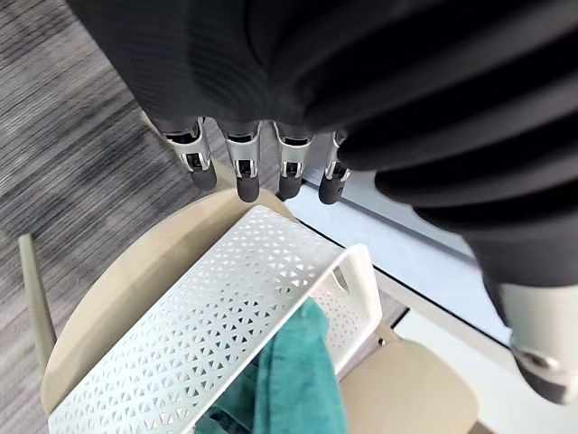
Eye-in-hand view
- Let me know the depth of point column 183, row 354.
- In this image, the depth of point column 183, row 354 is roughly 8.9 in.
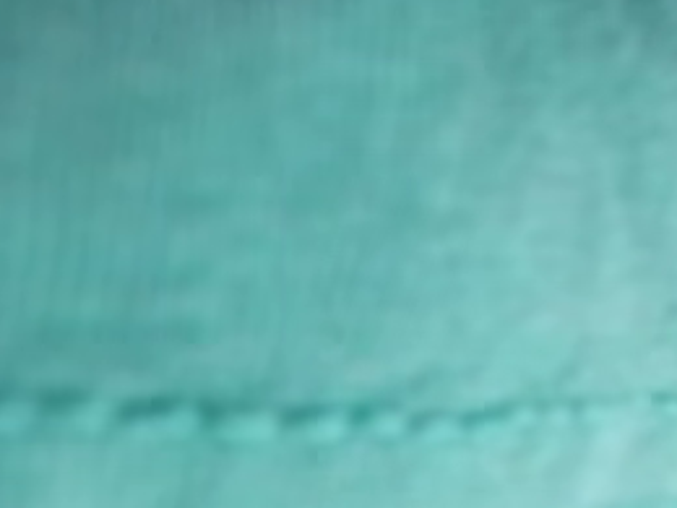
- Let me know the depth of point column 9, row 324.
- In this image, the depth of point column 9, row 324 is roughly 2.8 in.
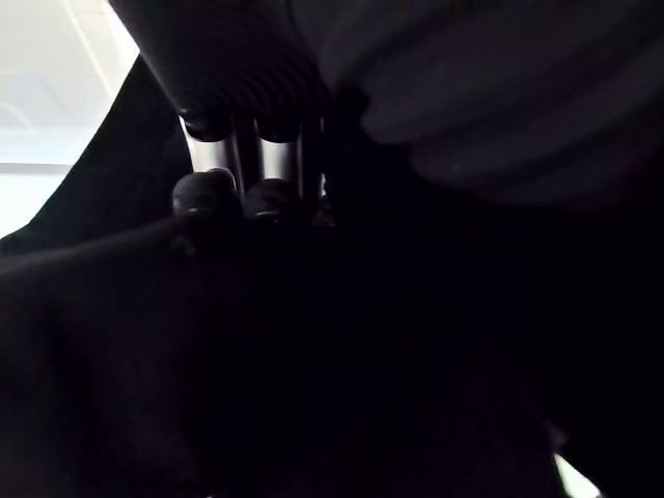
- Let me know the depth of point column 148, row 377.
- In this image, the depth of point column 148, row 377 is roughly 3.1 in.
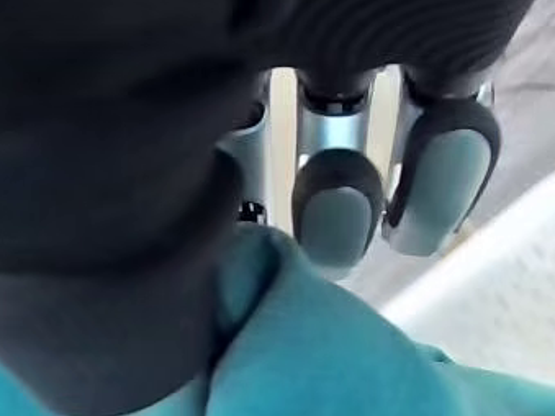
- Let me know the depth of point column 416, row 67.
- In this image, the depth of point column 416, row 67 is roughly 3.2 in.
